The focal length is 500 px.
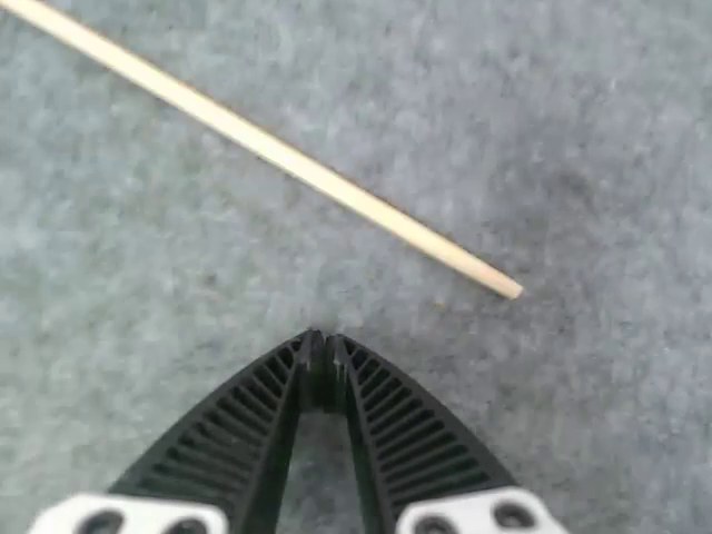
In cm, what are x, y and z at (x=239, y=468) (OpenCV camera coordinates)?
(-2.1, 3.3, 8.3)

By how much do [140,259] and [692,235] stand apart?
166mm

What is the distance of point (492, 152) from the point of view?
0.506ft

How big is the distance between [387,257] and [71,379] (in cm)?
9.0

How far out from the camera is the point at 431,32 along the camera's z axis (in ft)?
0.516

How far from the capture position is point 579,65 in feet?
0.534

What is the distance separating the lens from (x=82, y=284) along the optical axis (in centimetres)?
13.4

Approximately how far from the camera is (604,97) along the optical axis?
162 mm

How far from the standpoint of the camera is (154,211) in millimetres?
139

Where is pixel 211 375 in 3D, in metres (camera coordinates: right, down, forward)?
(-0.041, 0.028, 0.132)

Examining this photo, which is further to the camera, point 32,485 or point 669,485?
point 669,485

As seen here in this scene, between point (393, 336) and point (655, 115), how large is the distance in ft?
0.370

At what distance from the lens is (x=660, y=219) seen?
158 mm

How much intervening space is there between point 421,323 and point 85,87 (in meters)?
0.115

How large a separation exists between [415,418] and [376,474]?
0.63 inches

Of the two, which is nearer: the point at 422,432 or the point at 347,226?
the point at 422,432

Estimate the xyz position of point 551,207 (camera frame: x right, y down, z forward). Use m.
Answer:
(0.057, -0.018, 0.154)

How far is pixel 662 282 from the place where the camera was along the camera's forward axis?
0.507 ft

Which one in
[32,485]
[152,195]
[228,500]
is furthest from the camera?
[152,195]

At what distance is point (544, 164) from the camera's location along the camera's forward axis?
156mm

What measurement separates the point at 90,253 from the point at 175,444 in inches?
2.88

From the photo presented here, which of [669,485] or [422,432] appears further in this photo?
[669,485]

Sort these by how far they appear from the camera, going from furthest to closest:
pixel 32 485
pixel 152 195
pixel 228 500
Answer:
pixel 152 195, pixel 32 485, pixel 228 500
